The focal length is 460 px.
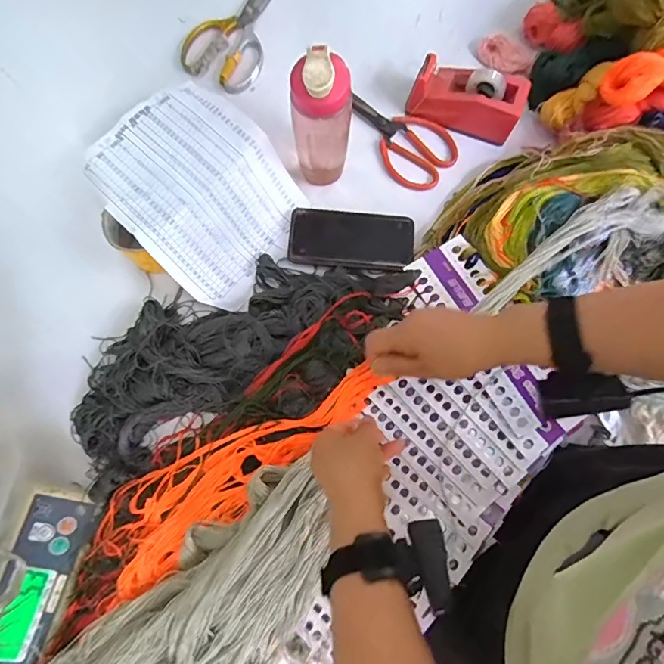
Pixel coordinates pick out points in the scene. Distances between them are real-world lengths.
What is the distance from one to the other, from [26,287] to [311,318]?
42.5cm

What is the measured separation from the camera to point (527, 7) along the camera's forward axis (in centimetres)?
70.6

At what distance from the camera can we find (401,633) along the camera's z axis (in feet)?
1.109

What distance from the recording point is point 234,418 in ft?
1.830

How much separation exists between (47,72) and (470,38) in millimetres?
672

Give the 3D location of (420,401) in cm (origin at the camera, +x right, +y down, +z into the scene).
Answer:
(10.5, 8.2, 54.6)

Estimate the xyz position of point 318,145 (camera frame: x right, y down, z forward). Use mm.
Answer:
(-17, -232, 571)

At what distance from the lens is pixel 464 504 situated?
1.676 ft

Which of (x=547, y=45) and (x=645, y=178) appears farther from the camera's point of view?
(x=547, y=45)

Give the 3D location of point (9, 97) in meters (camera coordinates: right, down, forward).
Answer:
(-0.487, -0.353, 0.693)

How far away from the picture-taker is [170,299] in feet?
1.992

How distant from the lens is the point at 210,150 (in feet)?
1.889

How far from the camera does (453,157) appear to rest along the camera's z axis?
2.176ft

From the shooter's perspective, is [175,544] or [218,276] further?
[218,276]

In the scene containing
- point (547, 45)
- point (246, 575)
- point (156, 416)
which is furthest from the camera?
point (547, 45)

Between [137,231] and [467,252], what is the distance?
40.4 centimetres

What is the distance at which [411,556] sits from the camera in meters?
0.387

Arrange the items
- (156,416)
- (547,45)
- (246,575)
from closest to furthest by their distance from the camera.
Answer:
(246,575) → (156,416) → (547,45)

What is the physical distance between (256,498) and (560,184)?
20.86 inches

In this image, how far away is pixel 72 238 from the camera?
685 millimetres

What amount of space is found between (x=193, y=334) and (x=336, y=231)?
0.762 feet

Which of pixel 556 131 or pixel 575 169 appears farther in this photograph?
pixel 556 131

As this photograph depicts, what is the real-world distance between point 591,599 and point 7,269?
77.4 centimetres
